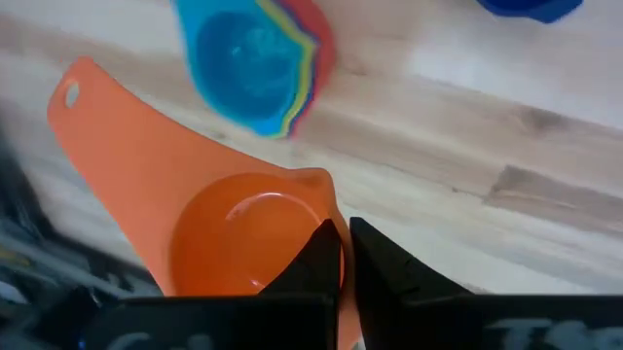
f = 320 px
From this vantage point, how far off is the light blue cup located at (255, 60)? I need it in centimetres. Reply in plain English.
Close to 18.2 centimeters.
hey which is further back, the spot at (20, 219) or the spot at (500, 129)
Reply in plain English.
I think the spot at (20, 219).
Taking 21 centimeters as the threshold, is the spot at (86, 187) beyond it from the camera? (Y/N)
Y.
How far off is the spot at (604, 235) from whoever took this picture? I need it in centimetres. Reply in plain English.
Estimated at 23.4 centimeters.
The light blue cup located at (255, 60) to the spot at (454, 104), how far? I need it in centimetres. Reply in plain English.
I'd say 13.6 centimeters.
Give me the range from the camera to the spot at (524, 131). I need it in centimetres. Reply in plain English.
It's about 21.2 centimeters away.
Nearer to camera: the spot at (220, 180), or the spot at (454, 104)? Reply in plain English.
Pretty sure it's the spot at (220, 180).
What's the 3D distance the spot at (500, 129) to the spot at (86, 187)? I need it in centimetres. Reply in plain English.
approx 48.4 centimeters
